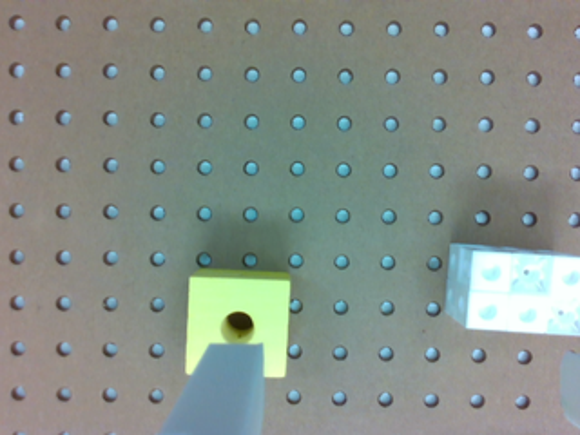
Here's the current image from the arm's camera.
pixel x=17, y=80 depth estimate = 0.299 m
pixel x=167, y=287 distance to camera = 0.302 m
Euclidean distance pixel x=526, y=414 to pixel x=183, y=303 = 0.195 m
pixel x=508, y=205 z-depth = 0.299 m
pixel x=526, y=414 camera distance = 0.304 m
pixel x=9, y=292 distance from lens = 0.303 m
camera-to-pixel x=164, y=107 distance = 0.299 m
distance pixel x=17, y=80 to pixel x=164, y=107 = 0.079 m
